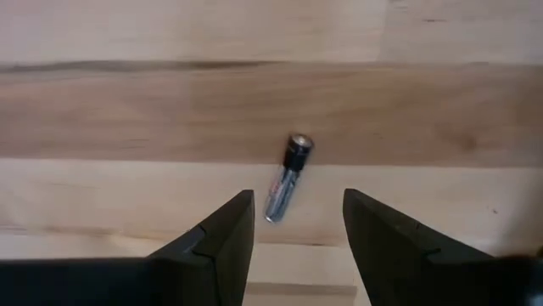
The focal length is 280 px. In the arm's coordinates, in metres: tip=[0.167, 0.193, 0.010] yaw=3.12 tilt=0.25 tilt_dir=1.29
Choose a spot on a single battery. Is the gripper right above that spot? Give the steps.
Single battery: at (287, 175)
Going straight down, the gripper lands at: (303, 173)
Gap right in the image ≈ -0.007 m
Gap up in the image ≈ -0.001 m
Image right, in the arm's axes = (cos(yaw), sin(yaw)) = (cos(3.12), sin(3.12)) = (-1.000, 0.022)
Image up, in the arm's axes = (-sin(yaw), cos(yaw)) = (-0.022, -1.000)
Move = gap right × image right + gap up × image up = -0.007 × (-1.000, 0.022) + (-0.001) × (-0.022, -1.000) = (0.007, 0.001) m
Goal = tip + move = (0.167, 0.193) + (0.007, 0.001) = (0.174, 0.194) m
Distance to move = √(0.007² + 0.001²) = 0.007 m
Lined up (within 0.02 m)? 0.007 < 0.02, so yes
